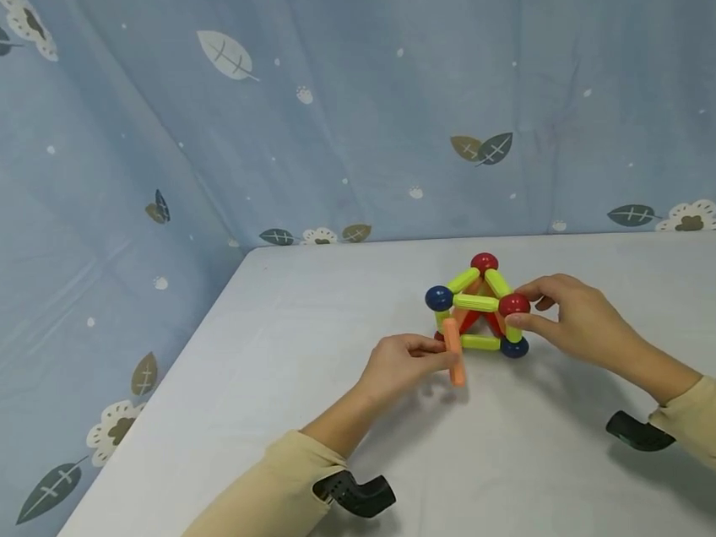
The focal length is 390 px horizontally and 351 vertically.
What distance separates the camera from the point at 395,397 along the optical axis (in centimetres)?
38.1

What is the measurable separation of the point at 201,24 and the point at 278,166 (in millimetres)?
228

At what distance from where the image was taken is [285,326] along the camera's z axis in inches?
23.53

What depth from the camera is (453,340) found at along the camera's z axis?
0.439 m

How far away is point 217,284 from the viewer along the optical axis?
0.771 meters

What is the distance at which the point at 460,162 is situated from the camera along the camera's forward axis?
590 mm

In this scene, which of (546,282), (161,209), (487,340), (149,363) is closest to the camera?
(546,282)

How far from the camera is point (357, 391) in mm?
377

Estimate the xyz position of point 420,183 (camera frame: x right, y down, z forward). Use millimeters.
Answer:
(103, -155, 632)

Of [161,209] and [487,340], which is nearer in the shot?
[487,340]

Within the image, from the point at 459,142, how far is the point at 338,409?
0.433 m

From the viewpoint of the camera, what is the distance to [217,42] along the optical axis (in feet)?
1.787

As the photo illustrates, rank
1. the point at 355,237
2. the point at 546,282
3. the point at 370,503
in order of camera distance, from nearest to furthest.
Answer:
the point at 370,503 → the point at 546,282 → the point at 355,237

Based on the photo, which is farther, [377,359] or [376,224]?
[376,224]

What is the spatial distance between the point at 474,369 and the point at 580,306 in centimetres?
17.9

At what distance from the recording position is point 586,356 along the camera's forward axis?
334mm

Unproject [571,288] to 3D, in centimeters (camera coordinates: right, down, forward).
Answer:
(20.9, 2.1, 37.0)

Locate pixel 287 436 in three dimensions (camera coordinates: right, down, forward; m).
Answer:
(-0.063, 0.168, 0.356)

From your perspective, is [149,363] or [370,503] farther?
[149,363]

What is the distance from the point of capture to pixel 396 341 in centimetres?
42.9

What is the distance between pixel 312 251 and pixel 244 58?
0.363 m

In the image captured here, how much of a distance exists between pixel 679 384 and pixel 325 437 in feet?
0.979

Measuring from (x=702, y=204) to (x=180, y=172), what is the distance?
853 mm
